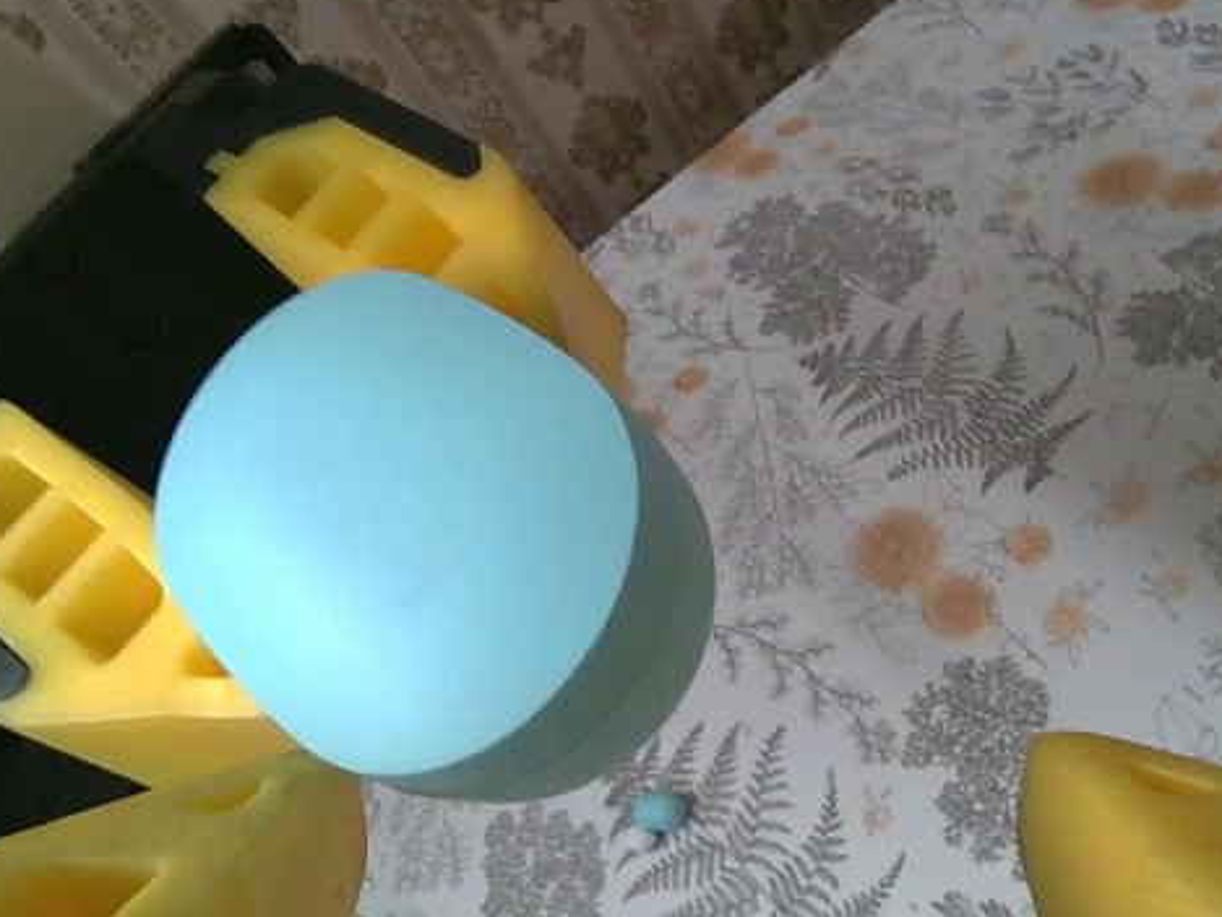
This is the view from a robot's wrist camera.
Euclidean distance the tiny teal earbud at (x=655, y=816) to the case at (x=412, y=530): 359 millimeters
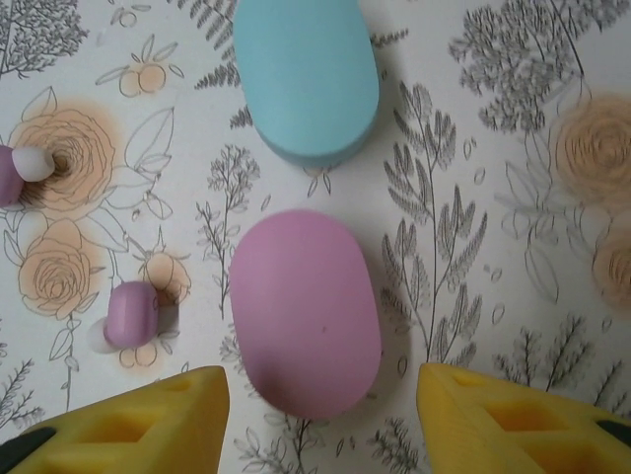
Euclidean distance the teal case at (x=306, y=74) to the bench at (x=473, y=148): 64 millimeters
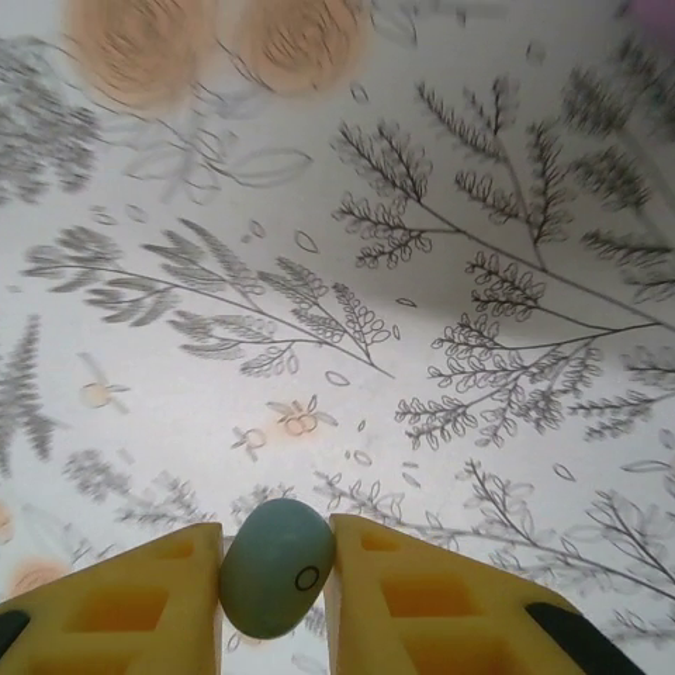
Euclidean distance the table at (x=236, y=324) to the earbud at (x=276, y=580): 82 millimeters
